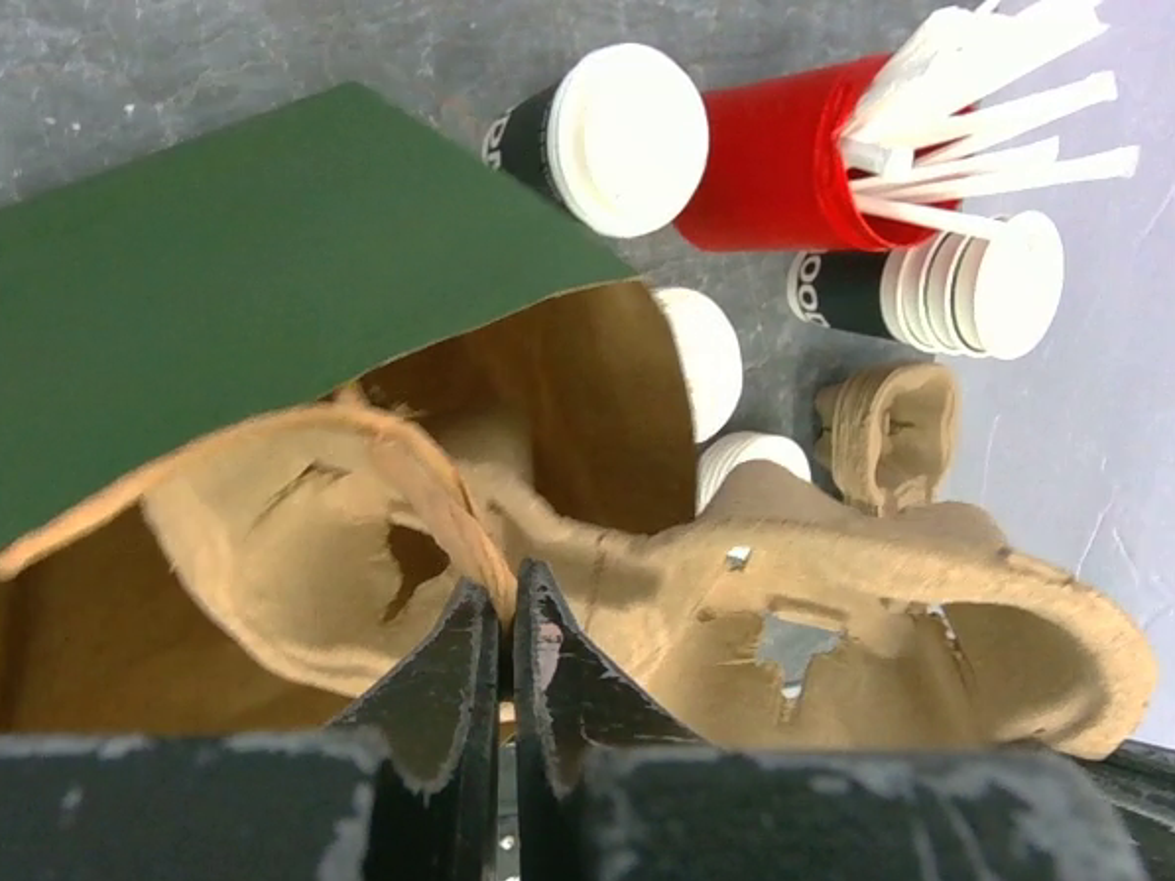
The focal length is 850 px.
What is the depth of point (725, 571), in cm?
17.3
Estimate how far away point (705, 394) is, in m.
0.467
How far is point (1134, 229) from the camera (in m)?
0.640
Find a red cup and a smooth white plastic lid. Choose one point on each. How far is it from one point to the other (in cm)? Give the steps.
Red cup: pixel (774, 197), depth: about 48.5 cm
Smooth white plastic lid: pixel (705, 335), depth: about 45.8 cm
Gap in the image plane: about 9.5 cm
Depth gap = 48.5 - 45.8 = 2.7 cm
Distance = sqrt(gap in the image plane^2 + depth gap^2) = sqrt(9.5^2 + 2.7^2) = 9.9 cm
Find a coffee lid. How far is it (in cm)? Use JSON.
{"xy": [1012, 276], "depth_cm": 50.4}
